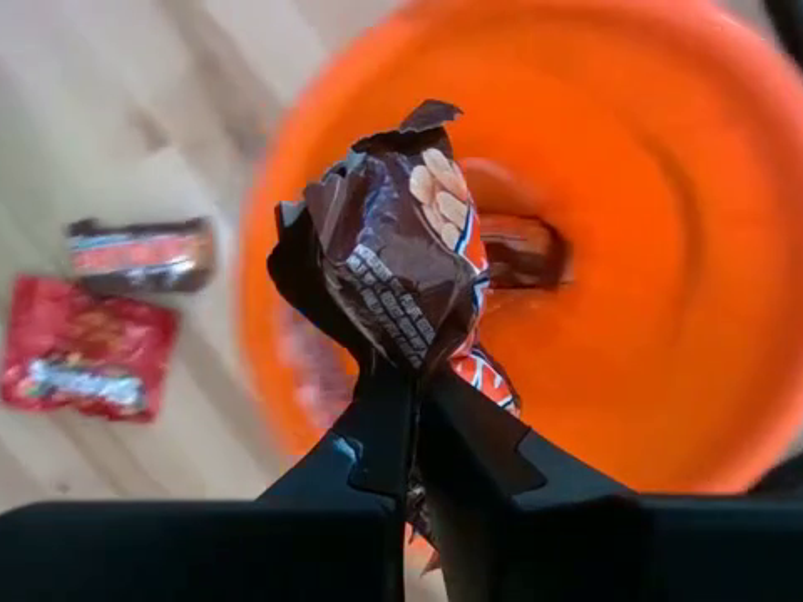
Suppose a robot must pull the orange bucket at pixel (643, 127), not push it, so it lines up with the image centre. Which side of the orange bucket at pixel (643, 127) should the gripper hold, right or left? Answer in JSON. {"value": "left"}
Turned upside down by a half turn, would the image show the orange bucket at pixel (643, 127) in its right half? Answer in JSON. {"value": "no"}
